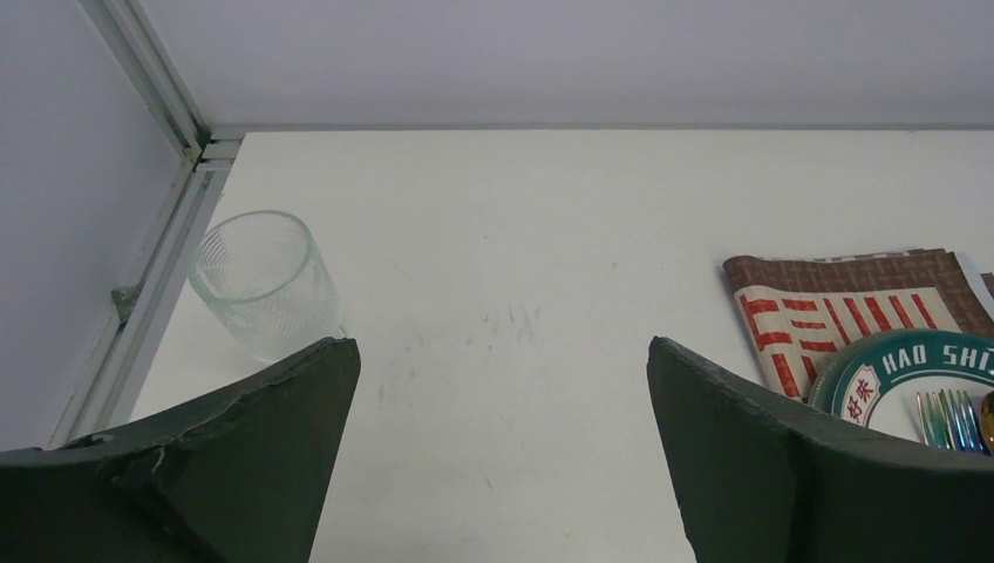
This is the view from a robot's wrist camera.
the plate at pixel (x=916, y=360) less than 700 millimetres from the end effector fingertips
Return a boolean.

true

